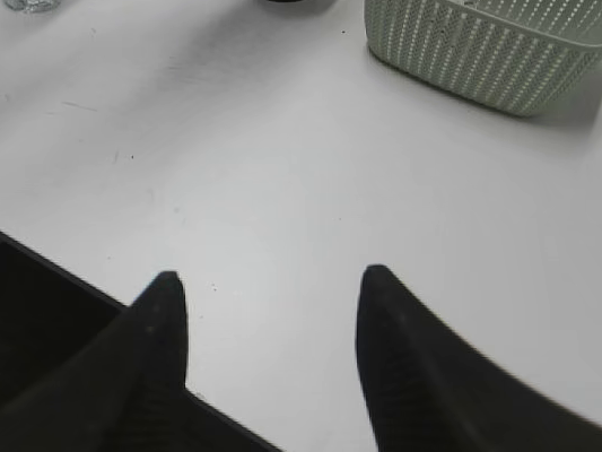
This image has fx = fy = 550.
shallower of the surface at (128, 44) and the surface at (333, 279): the surface at (333, 279)
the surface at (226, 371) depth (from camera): 33.4 cm
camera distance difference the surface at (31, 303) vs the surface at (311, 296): 69.9 cm
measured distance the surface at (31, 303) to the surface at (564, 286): 97.8 cm
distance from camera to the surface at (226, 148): 42.9 cm
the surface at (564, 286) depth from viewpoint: 38.6 cm
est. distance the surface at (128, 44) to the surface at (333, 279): 28.9 cm
